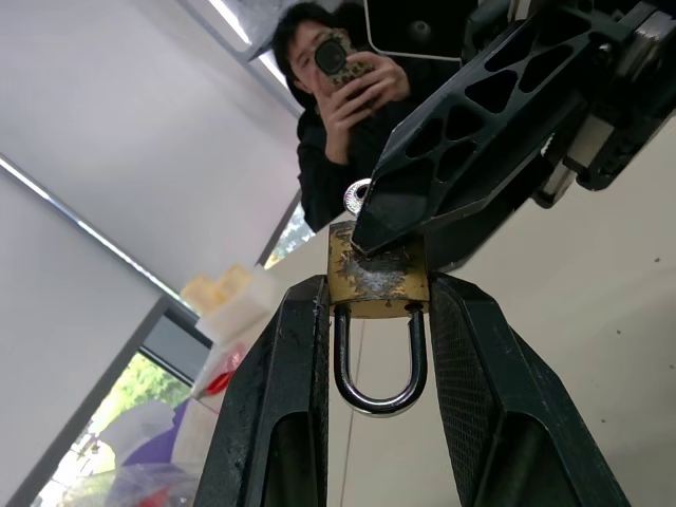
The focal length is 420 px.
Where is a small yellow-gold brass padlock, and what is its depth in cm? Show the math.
Position in the image: (378, 284)
Endpoints: (327, 269), (426, 269)
Size in the image = 426 - 327 = 99 px
Actual size ≈ 2.3 cm
Depth = focal length · actual size / size in the image = 420 · 2.3 / 99 = 9.8 cm
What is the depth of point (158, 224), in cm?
100.2
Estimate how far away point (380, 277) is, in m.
0.097
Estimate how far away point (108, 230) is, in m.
0.908
